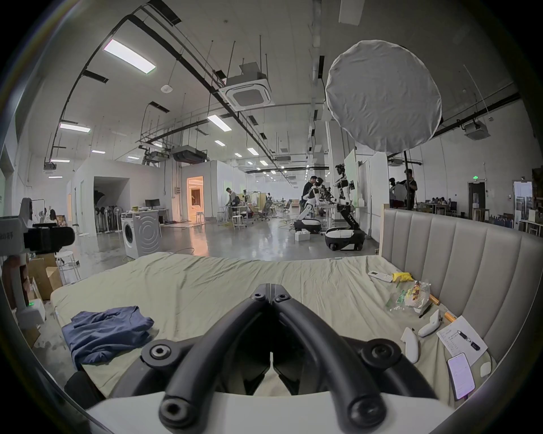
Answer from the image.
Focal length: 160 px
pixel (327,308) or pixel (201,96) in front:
Pixel (327,308)
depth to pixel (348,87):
0.76 meters
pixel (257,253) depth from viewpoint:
2.86 meters
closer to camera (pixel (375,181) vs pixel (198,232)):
Pixel (375,181)
